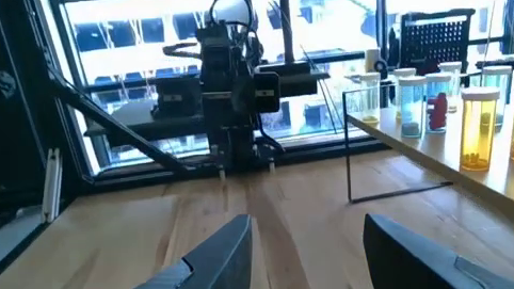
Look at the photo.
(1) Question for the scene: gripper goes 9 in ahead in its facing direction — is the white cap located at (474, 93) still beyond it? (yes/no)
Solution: no
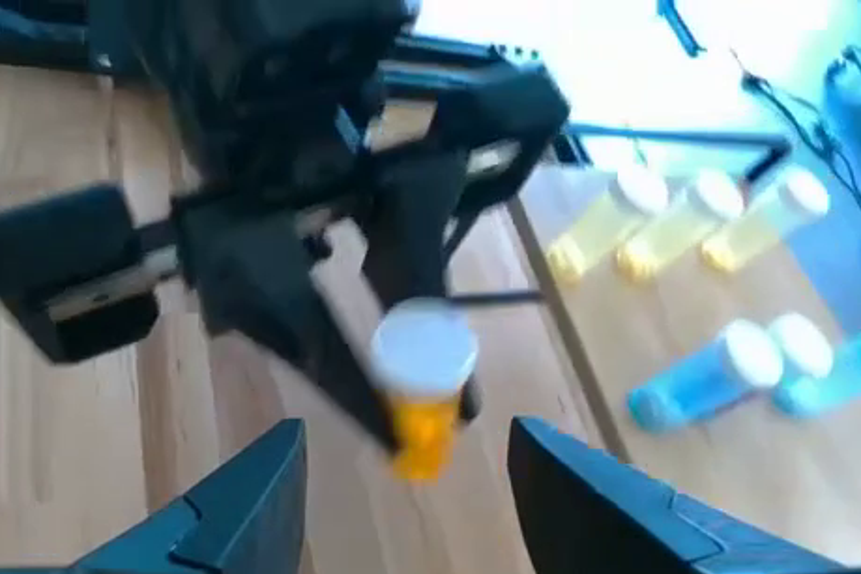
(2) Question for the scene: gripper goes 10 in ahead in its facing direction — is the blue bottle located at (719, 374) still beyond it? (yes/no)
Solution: no
